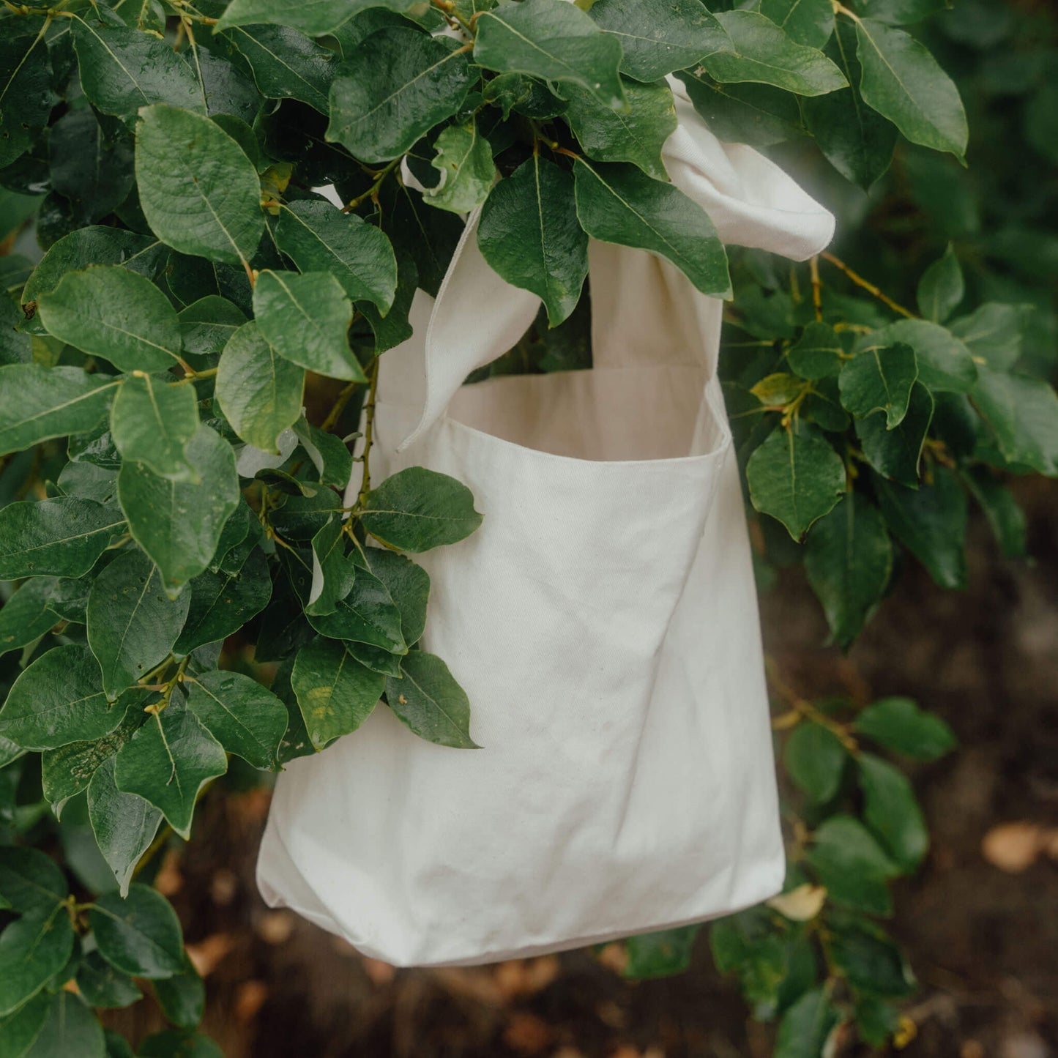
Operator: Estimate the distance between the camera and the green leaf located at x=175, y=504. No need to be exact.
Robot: 70 cm
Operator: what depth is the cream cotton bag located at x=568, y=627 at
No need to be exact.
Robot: 89 cm
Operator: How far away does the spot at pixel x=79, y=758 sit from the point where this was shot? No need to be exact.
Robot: 82 cm
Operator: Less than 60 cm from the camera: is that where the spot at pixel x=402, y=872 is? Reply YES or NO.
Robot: NO
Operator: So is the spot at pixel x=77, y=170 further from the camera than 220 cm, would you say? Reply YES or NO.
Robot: NO
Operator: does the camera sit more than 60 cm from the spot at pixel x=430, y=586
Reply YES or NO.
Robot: YES
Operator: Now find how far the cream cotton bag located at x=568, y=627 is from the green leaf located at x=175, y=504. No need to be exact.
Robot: 28 cm
